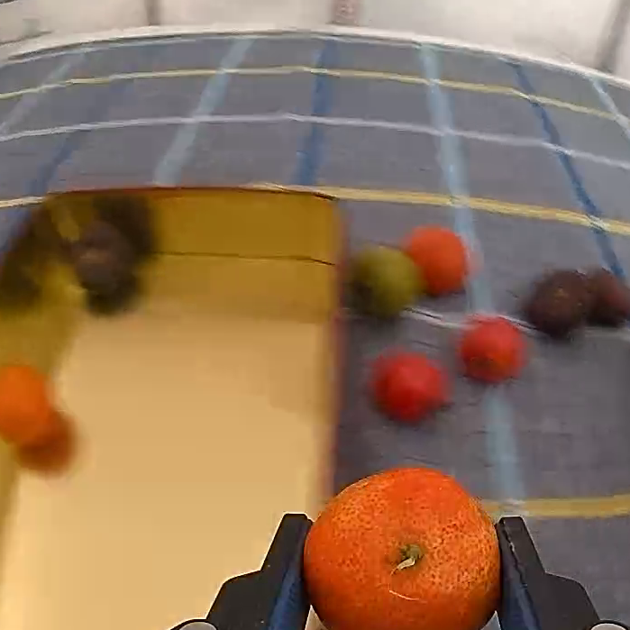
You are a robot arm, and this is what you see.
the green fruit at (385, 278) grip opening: 3.6 centimetres
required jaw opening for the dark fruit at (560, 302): 3.3 centimetres
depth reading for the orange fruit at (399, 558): 9.4 centimetres
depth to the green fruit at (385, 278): 27.1 centimetres
